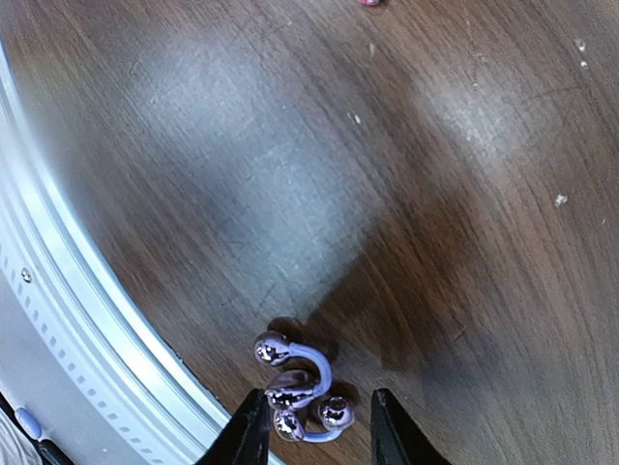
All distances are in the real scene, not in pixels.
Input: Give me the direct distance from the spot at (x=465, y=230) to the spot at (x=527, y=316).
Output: 0.036 m
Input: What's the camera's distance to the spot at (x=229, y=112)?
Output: 0.091 m
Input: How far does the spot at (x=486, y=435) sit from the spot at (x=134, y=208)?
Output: 0.164 m
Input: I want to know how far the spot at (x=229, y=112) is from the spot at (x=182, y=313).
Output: 0.079 m
